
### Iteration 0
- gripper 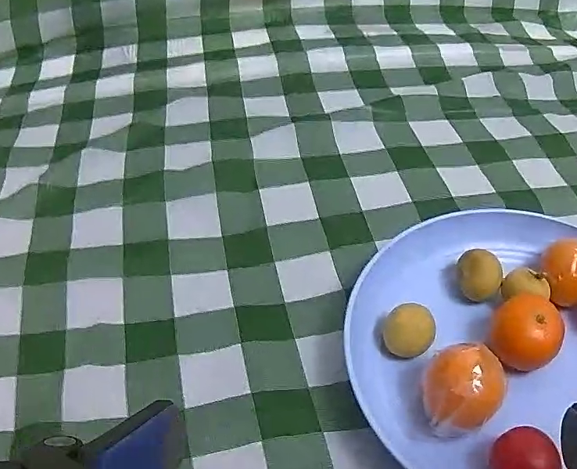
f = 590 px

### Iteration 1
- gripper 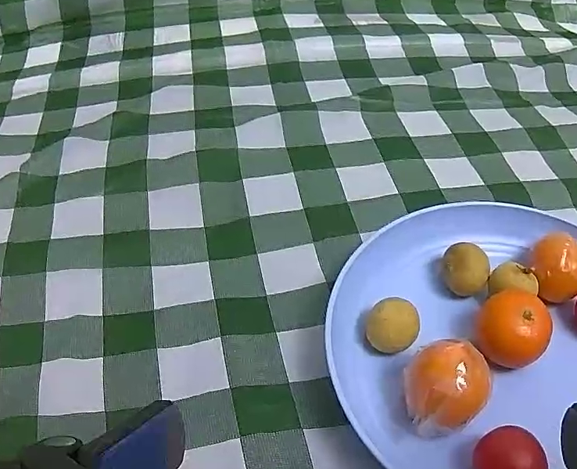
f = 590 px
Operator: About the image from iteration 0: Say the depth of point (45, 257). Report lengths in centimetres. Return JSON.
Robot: {"answer_cm": 33.5}
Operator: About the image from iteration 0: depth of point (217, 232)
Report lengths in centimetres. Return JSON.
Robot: {"answer_cm": 35.8}
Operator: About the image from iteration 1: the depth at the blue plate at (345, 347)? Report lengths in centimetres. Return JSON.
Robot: {"answer_cm": 26.8}
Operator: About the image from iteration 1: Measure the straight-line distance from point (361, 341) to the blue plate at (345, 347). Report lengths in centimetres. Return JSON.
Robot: {"answer_cm": 1.2}
